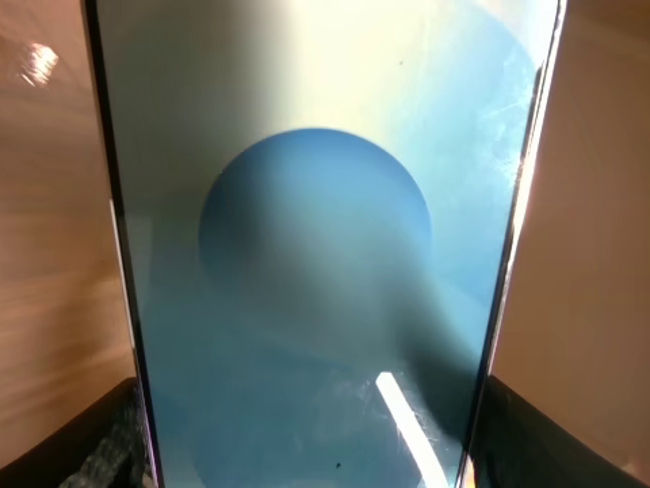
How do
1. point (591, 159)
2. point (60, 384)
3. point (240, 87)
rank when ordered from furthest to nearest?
1. point (591, 159)
2. point (60, 384)
3. point (240, 87)

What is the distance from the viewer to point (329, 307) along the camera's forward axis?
82 mm

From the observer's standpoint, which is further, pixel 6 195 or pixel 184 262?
pixel 6 195

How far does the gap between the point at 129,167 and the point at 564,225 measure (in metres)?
0.87

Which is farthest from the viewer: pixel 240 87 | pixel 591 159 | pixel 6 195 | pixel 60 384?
pixel 591 159

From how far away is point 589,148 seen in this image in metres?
0.79

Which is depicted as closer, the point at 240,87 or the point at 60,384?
the point at 240,87

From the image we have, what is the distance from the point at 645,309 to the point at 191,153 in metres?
0.92

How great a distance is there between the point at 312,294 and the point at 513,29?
0.05 m

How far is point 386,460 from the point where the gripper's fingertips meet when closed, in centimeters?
2.2

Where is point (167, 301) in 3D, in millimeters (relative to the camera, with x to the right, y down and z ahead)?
(-29, 11, 80)

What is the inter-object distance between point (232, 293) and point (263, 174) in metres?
0.02

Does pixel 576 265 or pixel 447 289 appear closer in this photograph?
pixel 447 289

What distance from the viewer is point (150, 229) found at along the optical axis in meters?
0.08

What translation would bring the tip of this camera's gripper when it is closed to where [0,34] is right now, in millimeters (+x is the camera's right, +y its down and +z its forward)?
(-135, -124, 86)

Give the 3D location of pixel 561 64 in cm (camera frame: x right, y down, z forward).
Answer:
(41.9, -31.9, 78.9)

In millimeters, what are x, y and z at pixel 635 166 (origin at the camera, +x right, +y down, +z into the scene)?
(532, -134, 765)

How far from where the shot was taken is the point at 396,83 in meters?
0.07

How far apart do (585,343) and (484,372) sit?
86.3 centimetres

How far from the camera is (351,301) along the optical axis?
0.08m

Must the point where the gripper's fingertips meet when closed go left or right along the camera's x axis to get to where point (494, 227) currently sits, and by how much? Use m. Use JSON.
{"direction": "right", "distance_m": 0.034}

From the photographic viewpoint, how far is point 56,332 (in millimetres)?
308

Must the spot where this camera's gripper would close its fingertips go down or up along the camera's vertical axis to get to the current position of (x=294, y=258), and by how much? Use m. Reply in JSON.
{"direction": "up", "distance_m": 0.031}

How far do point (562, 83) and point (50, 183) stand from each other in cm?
83.7

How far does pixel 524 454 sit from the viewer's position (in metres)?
0.07

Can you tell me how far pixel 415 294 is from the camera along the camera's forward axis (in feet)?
0.27

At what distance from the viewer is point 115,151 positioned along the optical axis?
0.07m
